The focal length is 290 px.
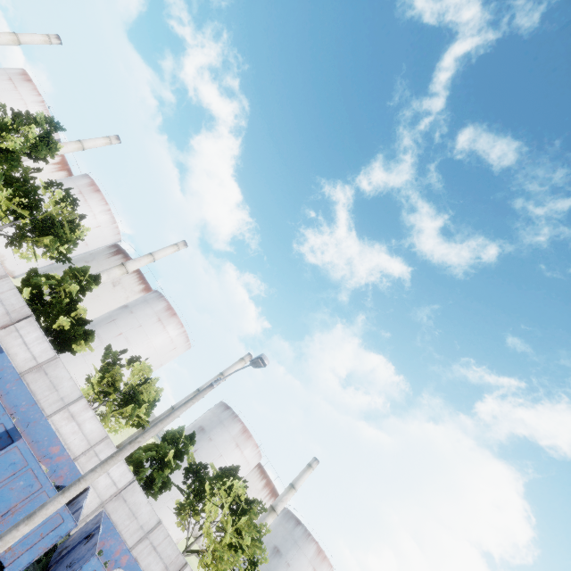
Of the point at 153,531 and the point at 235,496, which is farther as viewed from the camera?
the point at 235,496

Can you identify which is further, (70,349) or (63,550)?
(70,349)

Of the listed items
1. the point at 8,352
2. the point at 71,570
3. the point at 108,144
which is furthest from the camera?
the point at 108,144

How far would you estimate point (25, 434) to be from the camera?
45.7 ft

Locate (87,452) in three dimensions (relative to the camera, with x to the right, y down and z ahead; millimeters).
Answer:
(-11702, 9906, 16906)

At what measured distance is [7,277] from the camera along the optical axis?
17375 millimetres

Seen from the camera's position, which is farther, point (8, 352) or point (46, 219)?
point (46, 219)

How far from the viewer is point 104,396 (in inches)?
758

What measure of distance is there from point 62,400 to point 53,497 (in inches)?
404

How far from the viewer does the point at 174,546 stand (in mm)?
17453

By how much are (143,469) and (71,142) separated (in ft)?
181

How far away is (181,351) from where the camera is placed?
5222 centimetres

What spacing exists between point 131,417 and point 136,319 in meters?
30.2

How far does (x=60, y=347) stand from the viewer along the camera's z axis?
21.7 meters

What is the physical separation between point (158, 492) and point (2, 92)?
6475 centimetres

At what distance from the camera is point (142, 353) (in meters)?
46.2

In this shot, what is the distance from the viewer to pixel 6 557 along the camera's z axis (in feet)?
32.4

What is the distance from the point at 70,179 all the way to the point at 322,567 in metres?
79.6

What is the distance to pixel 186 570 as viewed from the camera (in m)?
17.5

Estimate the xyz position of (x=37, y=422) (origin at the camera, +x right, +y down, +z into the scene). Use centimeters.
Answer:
(-1240, 684, 1425)

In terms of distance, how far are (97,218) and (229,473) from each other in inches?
1815

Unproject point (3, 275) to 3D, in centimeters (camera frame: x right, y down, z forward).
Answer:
(-1711, -62, 1730)

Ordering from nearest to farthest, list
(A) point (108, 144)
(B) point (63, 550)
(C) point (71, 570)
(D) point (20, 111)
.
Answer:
(C) point (71, 570) < (B) point (63, 550) < (D) point (20, 111) < (A) point (108, 144)
